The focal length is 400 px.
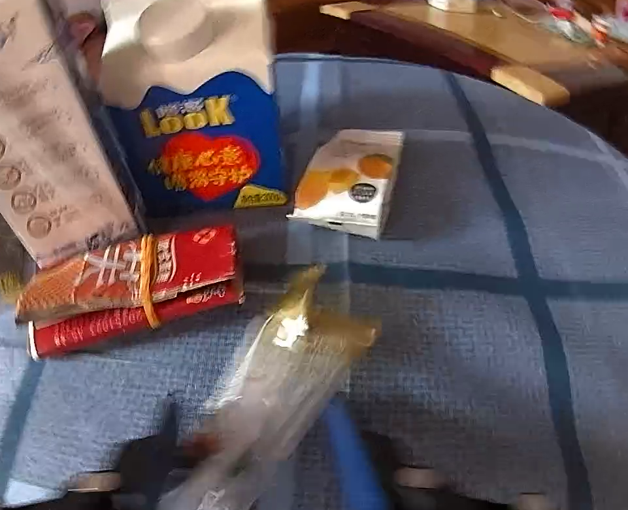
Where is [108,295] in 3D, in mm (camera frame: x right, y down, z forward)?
(-75, 14, 134)

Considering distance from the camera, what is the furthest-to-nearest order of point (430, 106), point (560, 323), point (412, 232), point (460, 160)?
point (430, 106), point (460, 160), point (412, 232), point (560, 323)

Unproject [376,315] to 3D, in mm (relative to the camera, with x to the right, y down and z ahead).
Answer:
(24, 22, 148)

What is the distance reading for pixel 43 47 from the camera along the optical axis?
3.90 inches

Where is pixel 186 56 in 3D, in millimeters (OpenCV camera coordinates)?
(-45, -78, 137)

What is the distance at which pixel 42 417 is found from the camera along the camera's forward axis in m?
0.119

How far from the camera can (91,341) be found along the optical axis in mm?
133

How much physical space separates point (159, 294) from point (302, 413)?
65 millimetres

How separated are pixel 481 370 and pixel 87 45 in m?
1.837

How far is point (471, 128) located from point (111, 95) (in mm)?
199

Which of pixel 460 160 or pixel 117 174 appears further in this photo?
pixel 460 160

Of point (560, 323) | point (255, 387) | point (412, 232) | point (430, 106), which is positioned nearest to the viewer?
point (255, 387)

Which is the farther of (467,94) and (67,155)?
(467,94)

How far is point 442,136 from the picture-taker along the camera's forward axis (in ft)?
0.734

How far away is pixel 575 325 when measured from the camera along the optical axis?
0.142m

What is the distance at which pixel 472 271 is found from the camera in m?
0.162

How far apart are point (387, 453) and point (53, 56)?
0.156 metres

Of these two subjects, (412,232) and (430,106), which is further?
(430,106)

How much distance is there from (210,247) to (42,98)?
86 millimetres

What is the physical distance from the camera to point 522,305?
0.493 ft

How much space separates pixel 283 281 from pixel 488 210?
0.353ft

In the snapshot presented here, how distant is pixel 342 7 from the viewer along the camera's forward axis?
3.653ft

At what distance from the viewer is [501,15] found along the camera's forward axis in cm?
116.5
